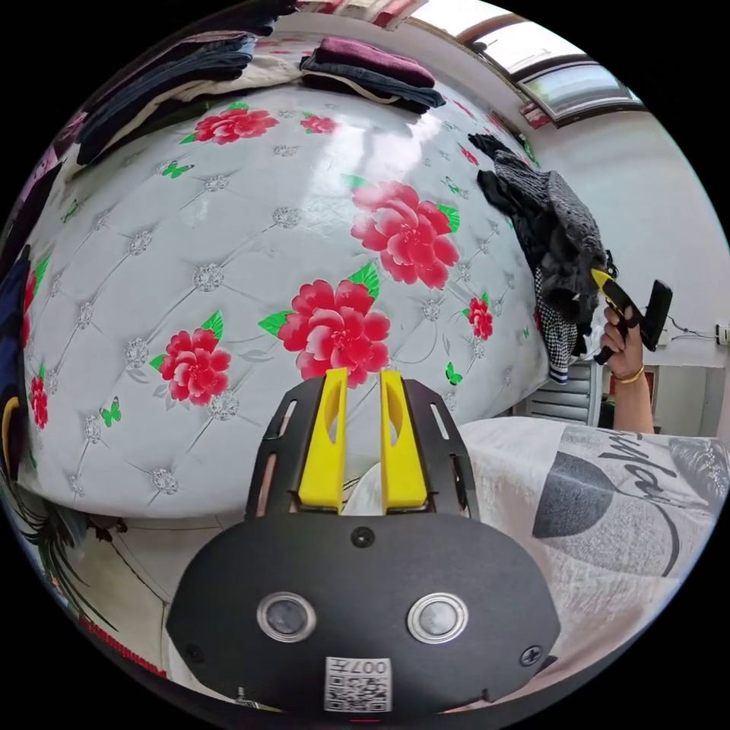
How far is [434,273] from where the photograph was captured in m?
0.332

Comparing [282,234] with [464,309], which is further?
[464,309]

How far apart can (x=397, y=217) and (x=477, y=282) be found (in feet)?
0.677

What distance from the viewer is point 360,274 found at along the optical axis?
27.9cm

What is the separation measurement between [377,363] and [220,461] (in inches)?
9.57

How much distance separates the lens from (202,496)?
0.198 metres

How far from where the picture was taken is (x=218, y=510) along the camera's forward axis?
206 mm

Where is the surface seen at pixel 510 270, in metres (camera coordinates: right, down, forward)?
(0.367, -0.262, 0.444)

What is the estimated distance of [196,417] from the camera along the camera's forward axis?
0.201 meters

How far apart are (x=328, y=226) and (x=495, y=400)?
44.6 cm

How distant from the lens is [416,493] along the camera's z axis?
0.207 feet

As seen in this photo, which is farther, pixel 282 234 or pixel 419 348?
pixel 419 348

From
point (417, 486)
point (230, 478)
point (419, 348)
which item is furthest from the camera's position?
point (419, 348)

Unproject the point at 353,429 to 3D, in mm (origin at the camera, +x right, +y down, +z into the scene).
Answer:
(-20, 77, 282)

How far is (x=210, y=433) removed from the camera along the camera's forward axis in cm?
20.8

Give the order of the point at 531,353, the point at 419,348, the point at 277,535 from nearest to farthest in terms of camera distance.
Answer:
1. the point at 277,535
2. the point at 419,348
3. the point at 531,353

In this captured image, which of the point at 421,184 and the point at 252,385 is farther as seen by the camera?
the point at 421,184

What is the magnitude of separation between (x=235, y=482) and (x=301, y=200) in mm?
388

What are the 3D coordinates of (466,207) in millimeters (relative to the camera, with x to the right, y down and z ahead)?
(228, -382, 379)

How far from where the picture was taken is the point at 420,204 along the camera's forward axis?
0.320m

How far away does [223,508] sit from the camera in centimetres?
20.9

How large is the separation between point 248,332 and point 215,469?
0.569 feet

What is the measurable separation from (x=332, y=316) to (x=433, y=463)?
231 millimetres
